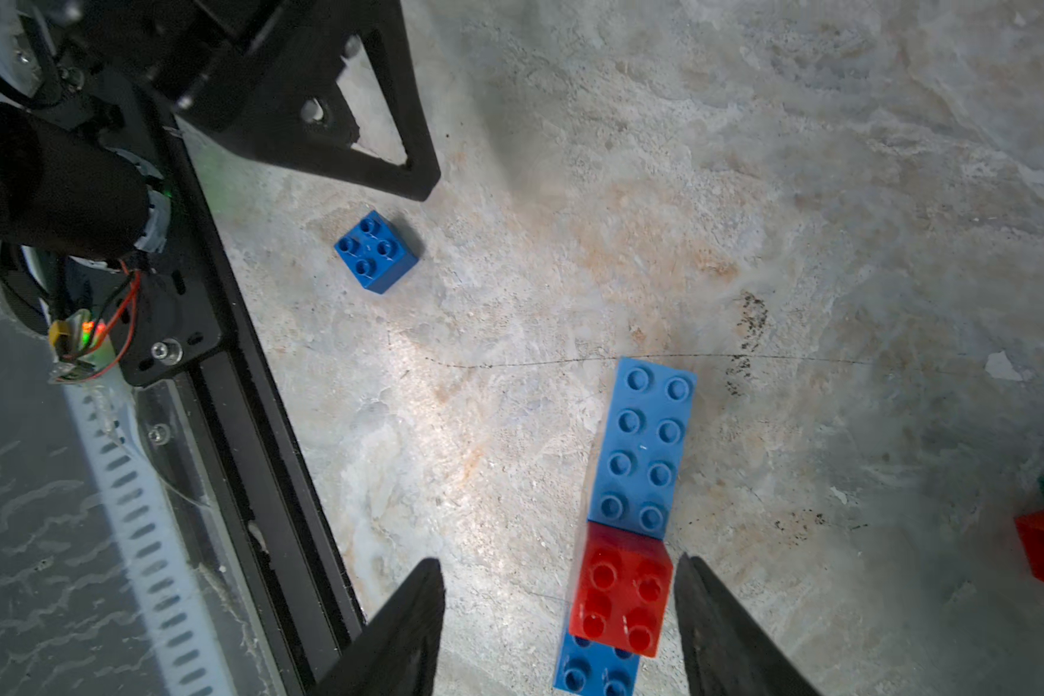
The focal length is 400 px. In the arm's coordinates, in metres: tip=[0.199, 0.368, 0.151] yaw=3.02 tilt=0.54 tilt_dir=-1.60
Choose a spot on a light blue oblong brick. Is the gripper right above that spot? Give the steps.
Light blue oblong brick: pixel (645, 443)
Spot straight below the gripper: (562, 463)
Offset right in the picture ~ 0.036 m
Offset up in the picture ~ 0.022 m
Picture right, in the arm's axes = (cos(yaw), sin(yaw)) = (cos(3.02), sin(3.02)) = (-0.993, 0.121)
Picture up, in the arm's axes = (-sin(yaw), cos(yaw)) = (-0.121, -0.993)
Move = offset right * picture right + offset up * picture up = 0.036 * (-0.993, 0.121) + 0.022 * (-0.121, -0.993) = (-0.038, -0.017) m
Target = tip + move = (0.199, 0.368) + (-0.038, -0.017) = (0.161, 0.351) m
Length of the move = sqrt((-0.038)**2 + (-0.017)**2) = 0.042 m
Lined up (within 0.02 m)? 0.042 >= 0.02, so no
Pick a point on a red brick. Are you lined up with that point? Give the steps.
Red brick: pixel (621, 591)
Spot straight below the gripper: (562, 463)
Offset right in the picture ~ 0.023 m
Offset up in the picture ~ -0.024 m
Picture right, in the arm's axes = (cos(yaw), sin(yaw)) = (cos(3.02), sin(3.02)) = (-0.993, 0.121)
Picture up, in the arm's axes = (-sin(yaw), cos(yaw)) = (-0.121, -0.993)
Move = offset right * picture right + offset up * picture up = 0.023 * (-0.993, 0.121) + (-0.024) * (-0.121, -0.993) = (-0.020, 0.027) m
Target = tip + move = (0.199, 0.368) + (-0.020, 0.027) = (0.179, 0.395) m
Length of the move = sqrt((-0.020)**2 + 0.027**2) = 0.034 m
Lined up (within 0.02 m)? 0.034 >= 0.02, so no
